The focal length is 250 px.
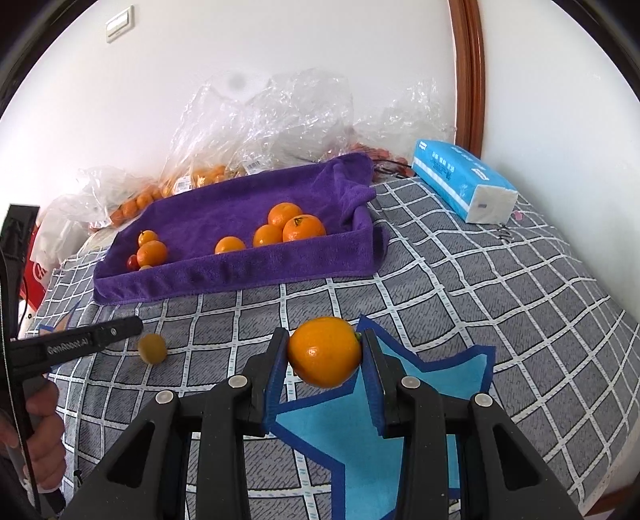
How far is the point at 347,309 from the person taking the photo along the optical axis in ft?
0.626

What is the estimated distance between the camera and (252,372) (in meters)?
0.079

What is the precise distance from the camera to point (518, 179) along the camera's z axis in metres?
0.369

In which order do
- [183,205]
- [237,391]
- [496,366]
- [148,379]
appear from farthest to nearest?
[183,205] > [148,379] > [496,366] > [237,391]

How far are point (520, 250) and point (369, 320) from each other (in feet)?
0.649

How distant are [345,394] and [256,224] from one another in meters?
0.227

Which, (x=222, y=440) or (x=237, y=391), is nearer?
(x=222, y=440)

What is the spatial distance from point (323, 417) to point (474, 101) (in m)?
0.651

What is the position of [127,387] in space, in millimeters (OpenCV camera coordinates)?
(-163, 104, 139)

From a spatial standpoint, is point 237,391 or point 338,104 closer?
point 237,391

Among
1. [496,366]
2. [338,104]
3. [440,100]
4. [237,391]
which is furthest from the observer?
[440,100]

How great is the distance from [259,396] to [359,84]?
562mm

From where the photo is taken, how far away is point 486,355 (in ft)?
0.419

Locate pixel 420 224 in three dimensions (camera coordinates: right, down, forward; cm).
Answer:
(11.3, -4.1, 26.1)

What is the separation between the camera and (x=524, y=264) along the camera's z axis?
0.194m

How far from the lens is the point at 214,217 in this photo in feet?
1.107

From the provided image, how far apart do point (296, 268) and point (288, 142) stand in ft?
0.856

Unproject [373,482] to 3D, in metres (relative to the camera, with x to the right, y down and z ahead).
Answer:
(0.028, 0.120, 0.090)

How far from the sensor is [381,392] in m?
0.069

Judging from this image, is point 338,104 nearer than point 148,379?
No

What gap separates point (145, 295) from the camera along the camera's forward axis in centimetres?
21.4

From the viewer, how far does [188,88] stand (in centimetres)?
38.3

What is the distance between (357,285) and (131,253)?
1.013 feet
